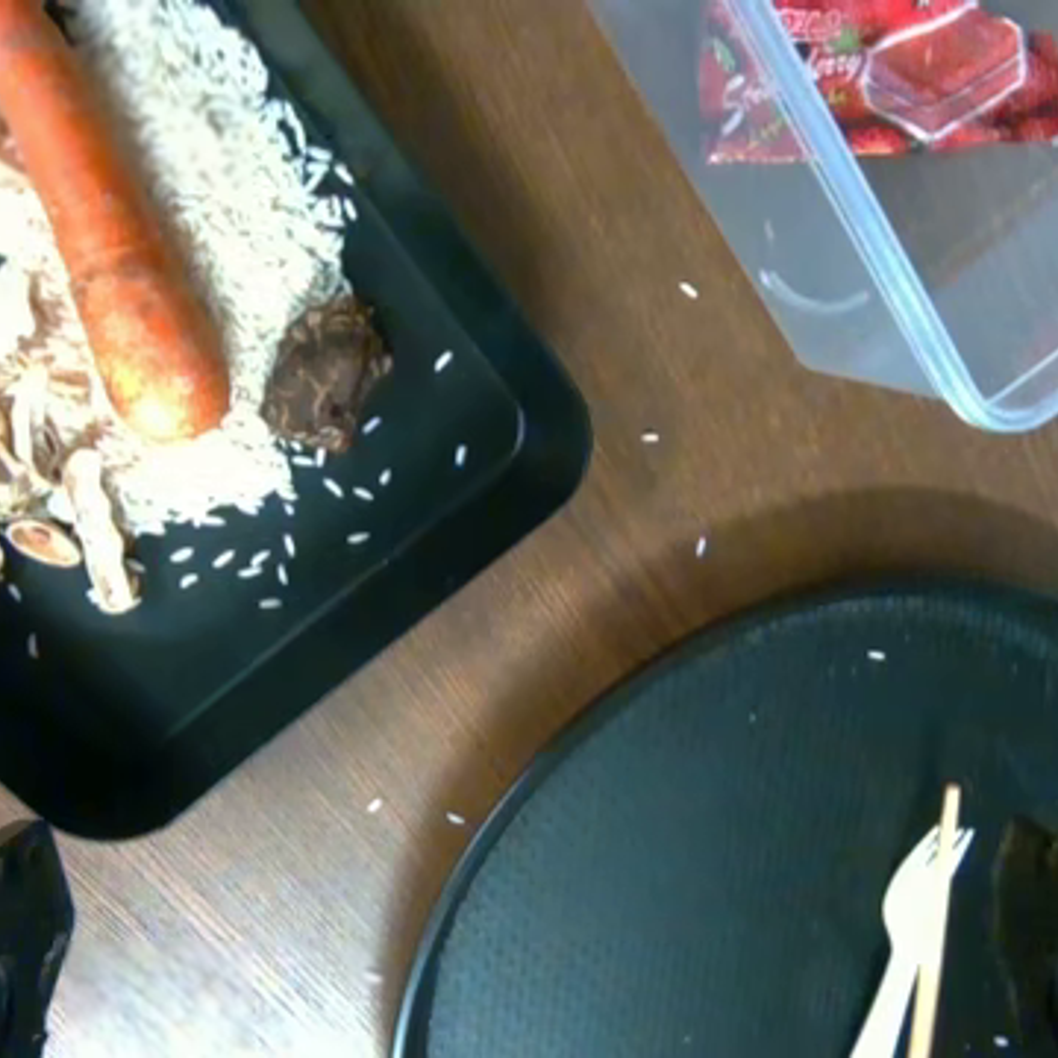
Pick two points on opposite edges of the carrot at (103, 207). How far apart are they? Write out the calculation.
Physical size ≈ 2.5 cm
Endpoints: (51, 228), (147, 191)
Size in the image = √((147 − 51)² + (228 − 191)²) = 103 px
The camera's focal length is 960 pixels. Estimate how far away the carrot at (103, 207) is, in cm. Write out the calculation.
Distance = focal length × physical size / size in the image = 960 × 2.5 / 103 = 23.3 cm
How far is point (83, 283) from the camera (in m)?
0.237
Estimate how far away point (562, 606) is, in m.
0.325
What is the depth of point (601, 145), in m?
0.297
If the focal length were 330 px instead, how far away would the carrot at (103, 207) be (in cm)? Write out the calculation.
Distance = focal length × physical size / size in the image = 330 × 2.5 / 103 = 8.0 cm
